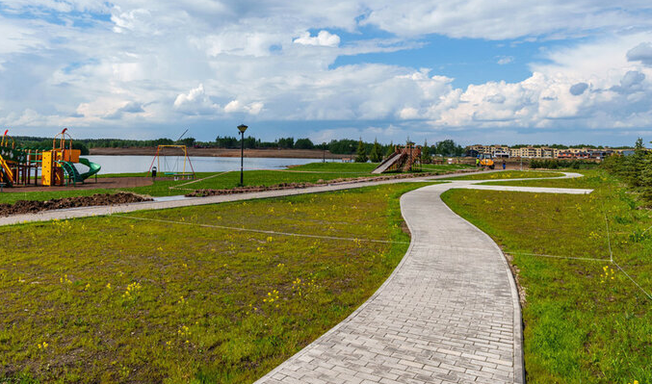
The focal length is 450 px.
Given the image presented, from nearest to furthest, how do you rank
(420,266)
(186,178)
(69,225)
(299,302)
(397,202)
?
(299,302) < (420,266) < (69,225) < (397,202) < (186,178)

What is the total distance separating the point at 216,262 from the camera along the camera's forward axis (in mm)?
8607

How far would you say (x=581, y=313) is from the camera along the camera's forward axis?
6.42 meters

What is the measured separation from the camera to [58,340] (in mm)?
5000

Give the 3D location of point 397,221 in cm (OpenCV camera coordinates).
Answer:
(209, 88, 1395)

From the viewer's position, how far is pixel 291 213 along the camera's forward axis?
15.5m

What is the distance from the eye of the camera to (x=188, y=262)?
8547 mm

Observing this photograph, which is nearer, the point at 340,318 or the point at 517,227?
the point at 340,318

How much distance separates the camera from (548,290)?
293 inches

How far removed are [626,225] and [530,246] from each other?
404cm

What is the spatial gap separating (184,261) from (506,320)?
18.4 ft

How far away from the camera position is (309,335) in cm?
552

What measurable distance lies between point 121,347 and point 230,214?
10.1 meters

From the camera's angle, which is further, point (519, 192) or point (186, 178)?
point (186, 178)

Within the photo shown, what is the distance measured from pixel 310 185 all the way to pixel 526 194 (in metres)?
11.1

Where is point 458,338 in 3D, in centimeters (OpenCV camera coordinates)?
(152, 169, 551)

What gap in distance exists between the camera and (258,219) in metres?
13.9

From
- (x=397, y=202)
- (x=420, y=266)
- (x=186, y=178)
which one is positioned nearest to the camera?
(x=420, y=266)

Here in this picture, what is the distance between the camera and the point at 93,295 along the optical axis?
6435 mm

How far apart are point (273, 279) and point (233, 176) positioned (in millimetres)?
25516

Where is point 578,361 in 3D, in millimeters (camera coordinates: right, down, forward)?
(2602, 1755, 5058)

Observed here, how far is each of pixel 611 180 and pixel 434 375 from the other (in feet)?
105

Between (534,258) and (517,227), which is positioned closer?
(534,258)
